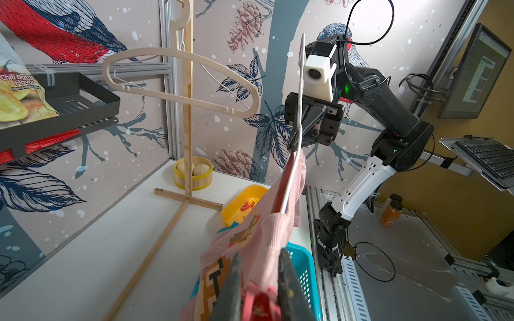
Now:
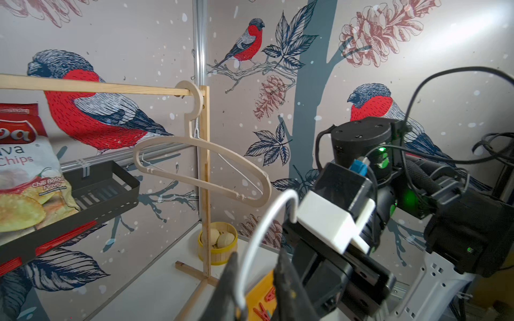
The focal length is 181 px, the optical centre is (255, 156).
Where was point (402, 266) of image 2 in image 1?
[340, 181]
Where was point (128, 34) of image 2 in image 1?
out of view
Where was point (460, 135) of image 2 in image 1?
[393, 76]
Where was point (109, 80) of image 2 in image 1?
out of view
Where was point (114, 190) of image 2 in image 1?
[85, 106]
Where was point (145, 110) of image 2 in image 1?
[104, 21]
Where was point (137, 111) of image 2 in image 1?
[95, 19]
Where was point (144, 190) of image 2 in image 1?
hidden
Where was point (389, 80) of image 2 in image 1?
[352, 22]
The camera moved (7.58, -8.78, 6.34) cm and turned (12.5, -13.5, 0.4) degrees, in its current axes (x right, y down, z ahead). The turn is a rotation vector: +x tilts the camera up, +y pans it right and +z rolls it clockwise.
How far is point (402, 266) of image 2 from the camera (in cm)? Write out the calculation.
Match in image 1: (340, 181)
Lens distortion: small, but non-square pixels can throw off triangulation
Depth: about 66.1 cm
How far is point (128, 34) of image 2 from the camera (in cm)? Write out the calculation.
Match in image 1: out of view, so can't triangulate
Depth: about 52.4 cm
